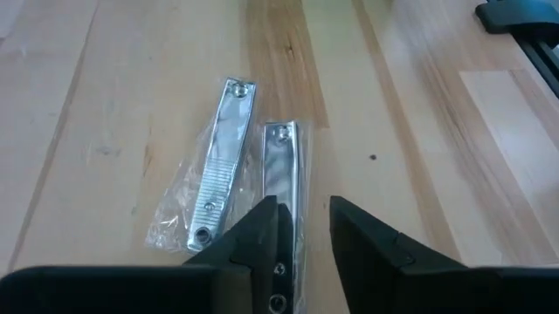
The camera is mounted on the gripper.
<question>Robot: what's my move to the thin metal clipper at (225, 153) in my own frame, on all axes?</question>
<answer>Go 3.4 centimetres to the left, 1.6 centimetres up and 2.0 centimetres forward.</answer>
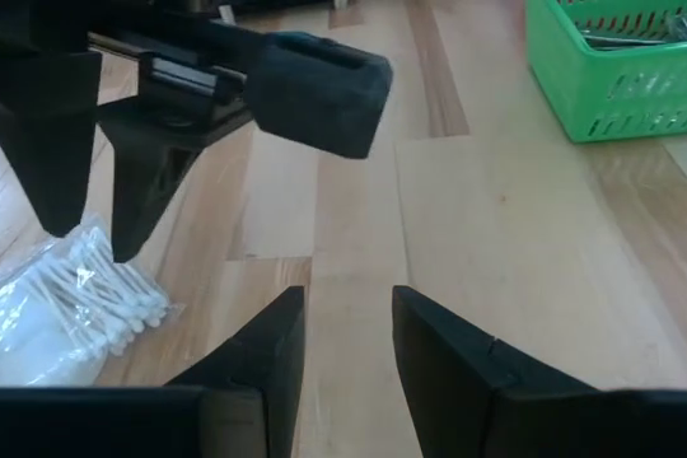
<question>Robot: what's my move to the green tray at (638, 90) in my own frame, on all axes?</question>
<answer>Go 13.3 centimetres to the right, 5.3 centimetres up and 9.7 centimetres forward.</answer>
